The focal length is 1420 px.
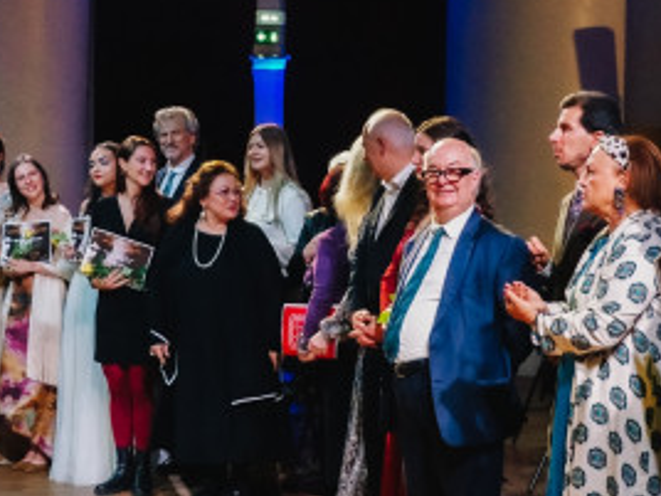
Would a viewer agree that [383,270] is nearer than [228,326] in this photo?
Yes

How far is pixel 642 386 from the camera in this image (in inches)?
152

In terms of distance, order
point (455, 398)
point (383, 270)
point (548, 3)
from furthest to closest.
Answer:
1. point (548, 3)
2. point (383, 270)
3. point (455, 398)

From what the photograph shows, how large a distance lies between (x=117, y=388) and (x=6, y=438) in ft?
3.45

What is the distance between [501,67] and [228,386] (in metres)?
3.75

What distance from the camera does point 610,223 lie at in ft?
13.3

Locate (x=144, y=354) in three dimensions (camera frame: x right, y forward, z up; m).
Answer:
(-0.88, 6.92, -0.51)

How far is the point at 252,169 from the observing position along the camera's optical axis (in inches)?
289

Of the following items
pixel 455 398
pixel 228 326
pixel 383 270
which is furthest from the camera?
pixel 228 326

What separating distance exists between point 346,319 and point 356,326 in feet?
1.25

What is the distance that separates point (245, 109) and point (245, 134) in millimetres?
229

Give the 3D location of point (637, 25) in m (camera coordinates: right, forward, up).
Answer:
(2.29, 10.42, 1.66)

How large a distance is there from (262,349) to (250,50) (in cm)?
708

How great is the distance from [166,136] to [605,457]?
4098mm

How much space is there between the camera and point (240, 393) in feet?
20.9

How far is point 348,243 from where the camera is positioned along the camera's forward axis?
19.0 ft

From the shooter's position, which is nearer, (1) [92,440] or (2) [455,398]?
(2) [455,398]

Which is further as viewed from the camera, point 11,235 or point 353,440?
point 11,235

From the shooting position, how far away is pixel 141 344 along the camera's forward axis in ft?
22.7

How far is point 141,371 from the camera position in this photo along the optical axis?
6.97 meters

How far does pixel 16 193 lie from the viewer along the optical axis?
784cm

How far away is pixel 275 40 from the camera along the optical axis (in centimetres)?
1510

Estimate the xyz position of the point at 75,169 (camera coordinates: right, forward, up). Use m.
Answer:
(-1.81, 10.40, 0.56)
